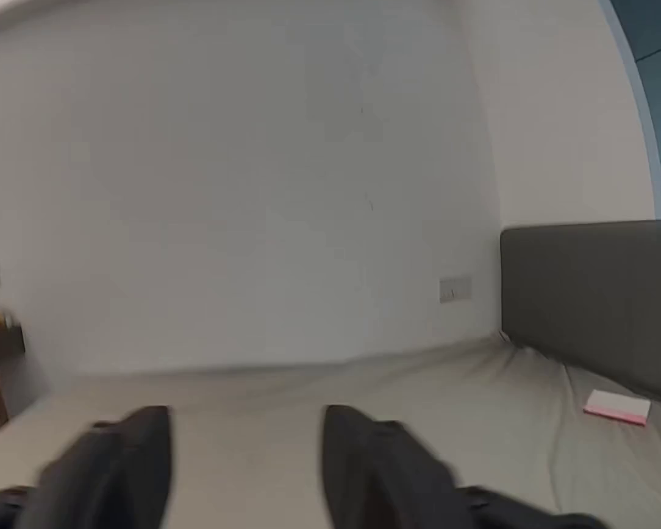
Input: Tell me whether the surface at <179, 31> is closer to the camera than the surface at <264, 522>.
Options: No | Yes
Output: No
Input: What distance is the surface at <354, 191> from the camera at?
Options: 1.43 meters | 0.94 meters
Output: 1.43 meters
Input: How far from the camera would you say the surface at <121, 176> is?
Options: 0.76 meters | 1.21 meters | 0.47 meters
Output: 1.21 meters
Input: Camera distance of the surface at <158, 98>?
Options: 1.22 meters | 1.99 meters
Output: 1.22 meters
Input: As seen in the photo, which lies farther from the camera: the surface at <446, 420> or the surface at <228, 319>?
Options: the surface at <228, 319> | the surface at <446, 420>
Output: the surface at <228, 319>
Input: Estimate, in the real 3D scene, the distance from the surface at <354, 191> to the surface at <228, 319>.
Options: 1.43 meters | 0.74 meters
Output: 0.74 meters
Input: Say how far the surface at <264, 522> is from the surface at <158, 98>.
Options: 1.51 meters | 0.98 meters
Output: 1.51 meters
Input: need distance the surface at <446, 420> to the surface at <121, 176>
Options: 4.50 meters | 1.47 meters | 2.57 meters | 0.84 meters
Output: 1.47 meters
